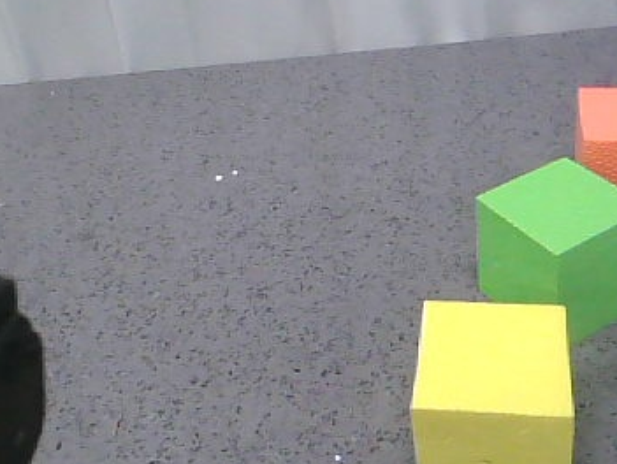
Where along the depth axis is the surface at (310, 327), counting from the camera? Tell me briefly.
Close to 18.3 inches.

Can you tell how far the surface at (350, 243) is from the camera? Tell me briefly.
20.3 inches from the camera.

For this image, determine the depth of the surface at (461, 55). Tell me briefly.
Looks like 27.6 inches.

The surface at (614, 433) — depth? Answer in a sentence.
I'd say 15.0 inches.

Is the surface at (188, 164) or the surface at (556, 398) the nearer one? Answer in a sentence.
Pretty sure it's the surface at (556, 398).

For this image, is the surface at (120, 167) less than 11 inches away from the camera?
No

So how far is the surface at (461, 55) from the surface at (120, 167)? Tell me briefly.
About 11.4 inches.

